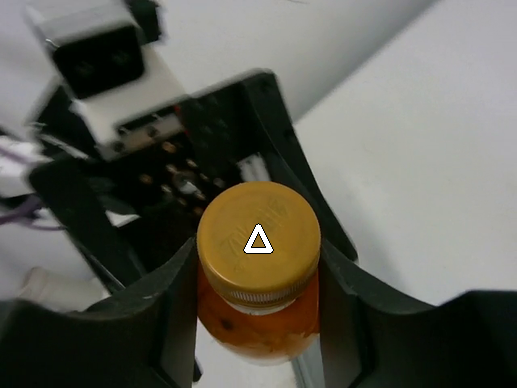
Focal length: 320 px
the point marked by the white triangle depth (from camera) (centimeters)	11
